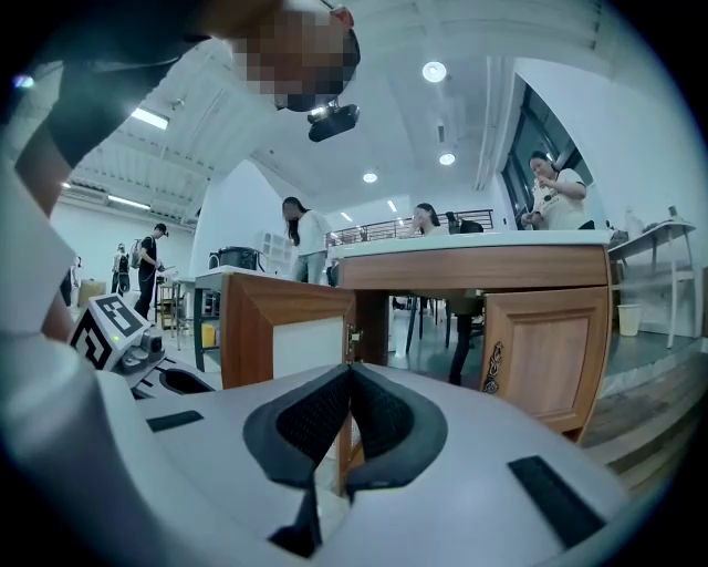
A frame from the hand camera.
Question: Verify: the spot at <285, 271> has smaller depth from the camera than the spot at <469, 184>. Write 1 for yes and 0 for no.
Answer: 1

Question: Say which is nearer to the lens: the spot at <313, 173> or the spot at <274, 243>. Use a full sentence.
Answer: Between the spot at <313, 173> and the spot at <274, 243>, the one closer to the camera is the spot at <274, 243>.

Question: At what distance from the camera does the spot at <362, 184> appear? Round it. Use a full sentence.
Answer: Looking through the camera, the spot at <362, 184> is about 21 feet away.

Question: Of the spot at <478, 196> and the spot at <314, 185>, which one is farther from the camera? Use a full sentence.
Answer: Comparing how far the spot at <314, 185> and the spot at <478, 196> are from the camera, the farther is the spot at <314, 185>.

